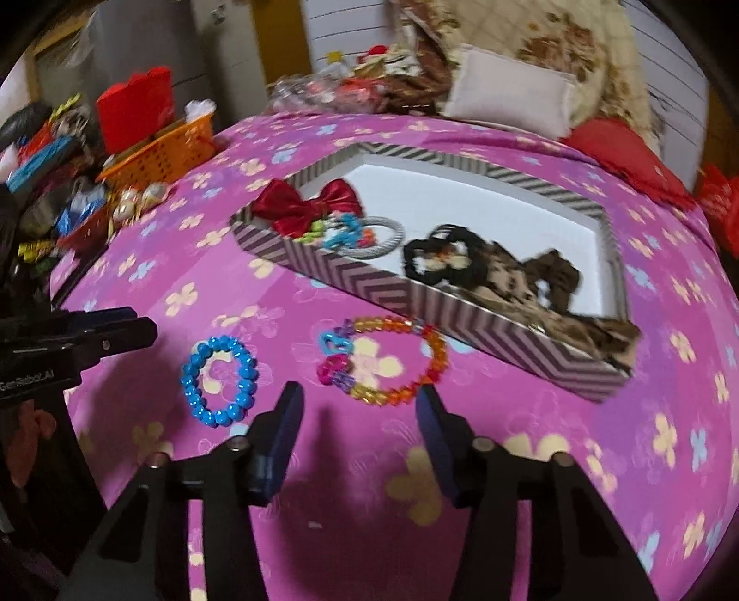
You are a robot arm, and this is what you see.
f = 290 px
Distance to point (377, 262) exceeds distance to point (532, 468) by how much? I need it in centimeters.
15.3
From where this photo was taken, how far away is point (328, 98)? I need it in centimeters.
77.4
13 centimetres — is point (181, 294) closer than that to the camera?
no
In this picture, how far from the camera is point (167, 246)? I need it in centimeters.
29.7
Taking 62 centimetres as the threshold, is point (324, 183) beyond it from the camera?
no
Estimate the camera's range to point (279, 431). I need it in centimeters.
8.5
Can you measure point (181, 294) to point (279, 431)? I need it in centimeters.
20.8
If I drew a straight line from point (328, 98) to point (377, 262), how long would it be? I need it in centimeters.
92.1
